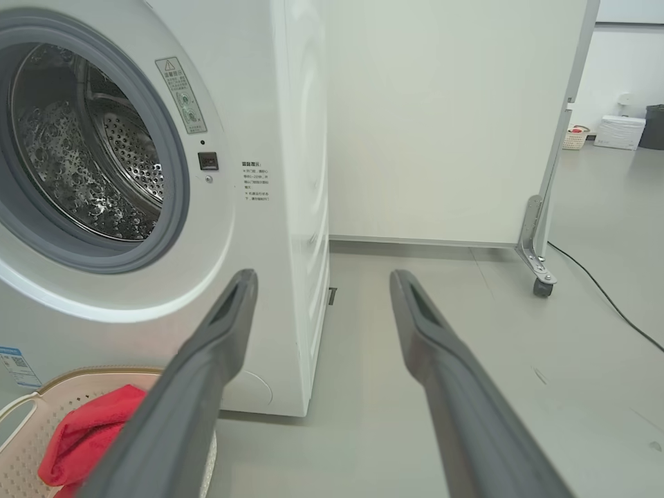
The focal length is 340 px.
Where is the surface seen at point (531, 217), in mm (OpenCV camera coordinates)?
(544, -86, 960)

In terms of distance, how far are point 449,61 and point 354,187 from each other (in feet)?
1.190

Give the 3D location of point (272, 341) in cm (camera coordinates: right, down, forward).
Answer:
(-8.5, 13.0, 46.7)

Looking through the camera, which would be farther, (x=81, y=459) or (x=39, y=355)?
(x=39, y=355)

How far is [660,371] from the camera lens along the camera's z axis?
0.673 metres

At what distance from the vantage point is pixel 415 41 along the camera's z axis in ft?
2.597

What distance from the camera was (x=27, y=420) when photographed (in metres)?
0.408

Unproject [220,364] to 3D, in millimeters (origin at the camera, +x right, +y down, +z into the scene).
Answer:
(-27, 27, 77)

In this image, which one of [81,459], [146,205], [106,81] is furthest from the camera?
[146,205]

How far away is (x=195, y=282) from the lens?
446 mm

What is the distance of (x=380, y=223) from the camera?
1017 mm

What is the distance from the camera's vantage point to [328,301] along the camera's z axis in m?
0.880

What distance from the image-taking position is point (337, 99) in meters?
0.866

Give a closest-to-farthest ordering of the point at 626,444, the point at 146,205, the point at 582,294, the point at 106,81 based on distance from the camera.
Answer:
the point at 626,444, the point at 106,81, the point at 146,205, the point at 582,294

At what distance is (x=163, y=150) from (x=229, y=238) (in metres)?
0.120

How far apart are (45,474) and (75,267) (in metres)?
0.261

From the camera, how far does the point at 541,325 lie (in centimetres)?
80.5

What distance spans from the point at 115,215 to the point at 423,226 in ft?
2.590

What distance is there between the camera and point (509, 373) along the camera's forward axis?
0.672 metres

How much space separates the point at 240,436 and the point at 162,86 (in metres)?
0.516

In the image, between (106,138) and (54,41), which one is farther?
(106,138)

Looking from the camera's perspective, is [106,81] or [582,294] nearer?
[106,81]

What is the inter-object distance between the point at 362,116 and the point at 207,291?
641 millimetres
